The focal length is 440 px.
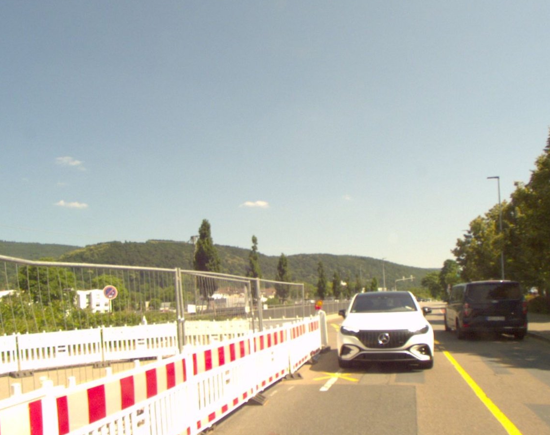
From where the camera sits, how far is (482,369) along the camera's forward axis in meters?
9.59

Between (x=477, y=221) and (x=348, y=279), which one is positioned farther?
(x=348, y=279)

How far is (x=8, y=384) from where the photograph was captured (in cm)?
995

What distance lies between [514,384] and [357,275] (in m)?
62.9

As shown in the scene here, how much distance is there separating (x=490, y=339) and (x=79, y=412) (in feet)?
51.4

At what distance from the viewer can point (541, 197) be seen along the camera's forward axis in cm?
2401

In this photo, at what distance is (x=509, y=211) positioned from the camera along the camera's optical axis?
35493 mm

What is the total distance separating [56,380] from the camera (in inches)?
401

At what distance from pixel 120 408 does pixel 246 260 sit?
89.5 ft

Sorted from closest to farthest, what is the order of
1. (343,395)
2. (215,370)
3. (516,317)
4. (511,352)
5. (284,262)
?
(215,370) < (343,395) < (511,352) < (516,317) < (284,262)

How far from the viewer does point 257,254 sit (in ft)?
101

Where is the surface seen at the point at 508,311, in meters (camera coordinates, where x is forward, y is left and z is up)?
(13.42, -6.87, -2.86)

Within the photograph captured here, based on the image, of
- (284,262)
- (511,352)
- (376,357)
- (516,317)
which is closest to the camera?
(376,357)

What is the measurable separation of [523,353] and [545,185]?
15617 mm

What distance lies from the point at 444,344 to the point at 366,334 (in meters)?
6.54

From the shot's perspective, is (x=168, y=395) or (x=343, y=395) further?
(x=343, y=395)

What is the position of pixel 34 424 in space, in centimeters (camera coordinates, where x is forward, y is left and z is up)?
(226, 139, -117)

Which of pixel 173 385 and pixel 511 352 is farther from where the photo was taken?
pixel 511 352

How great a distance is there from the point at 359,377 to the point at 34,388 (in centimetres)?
725

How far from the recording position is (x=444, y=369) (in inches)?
378

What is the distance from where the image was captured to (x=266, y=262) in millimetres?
30801

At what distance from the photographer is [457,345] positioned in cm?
1393

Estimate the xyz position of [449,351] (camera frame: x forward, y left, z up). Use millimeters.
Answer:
(12601, -4944, -3870)
